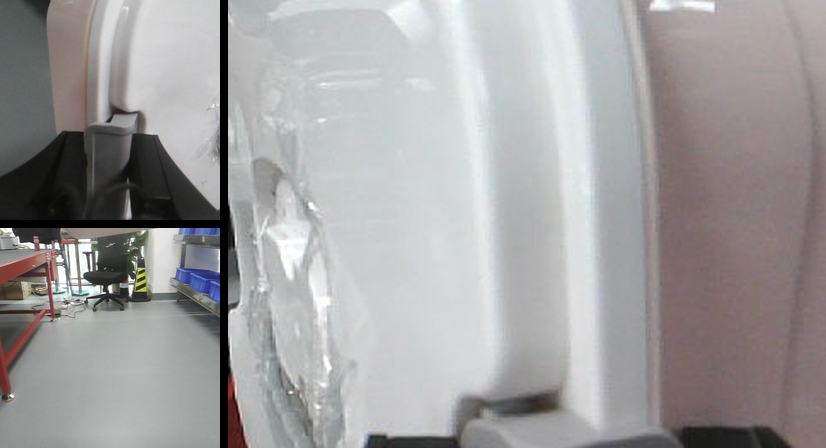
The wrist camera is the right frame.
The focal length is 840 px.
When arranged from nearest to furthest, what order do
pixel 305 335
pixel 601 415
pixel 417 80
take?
pixel 601 415 → pixel 417 80 → pixel 305 335

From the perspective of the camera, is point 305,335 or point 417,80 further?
point 305,335

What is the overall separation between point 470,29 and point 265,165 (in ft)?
0.412

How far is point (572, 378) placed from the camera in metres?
0.099

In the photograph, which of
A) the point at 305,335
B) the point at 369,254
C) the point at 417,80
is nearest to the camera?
the point at 417,80

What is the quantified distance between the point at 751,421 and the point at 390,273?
0.061 meters

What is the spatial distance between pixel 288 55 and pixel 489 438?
10.9cm

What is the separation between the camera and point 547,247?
3.89 inches

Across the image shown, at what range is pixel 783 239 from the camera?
114 mm

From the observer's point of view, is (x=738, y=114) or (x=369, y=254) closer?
(x=738, y=114)

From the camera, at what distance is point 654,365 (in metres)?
0.100

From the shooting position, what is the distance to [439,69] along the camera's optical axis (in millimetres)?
109

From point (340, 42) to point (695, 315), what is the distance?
0.077 m

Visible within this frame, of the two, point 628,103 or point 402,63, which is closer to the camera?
point 628,103

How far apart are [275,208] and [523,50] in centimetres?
12.8

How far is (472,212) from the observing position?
102 millimetres

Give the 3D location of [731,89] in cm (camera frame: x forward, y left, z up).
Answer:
(10.7, -2.6, 1.7)

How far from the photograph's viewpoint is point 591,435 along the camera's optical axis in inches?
3.63

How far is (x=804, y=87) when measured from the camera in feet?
0.365

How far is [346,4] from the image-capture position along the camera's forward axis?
141 mm

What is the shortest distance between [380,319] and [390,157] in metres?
0.031

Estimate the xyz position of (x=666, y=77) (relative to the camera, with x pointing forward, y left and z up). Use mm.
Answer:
(102, -17, 18)

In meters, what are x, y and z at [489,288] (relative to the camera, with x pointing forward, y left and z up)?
(0.099, 0.004, -0.008)
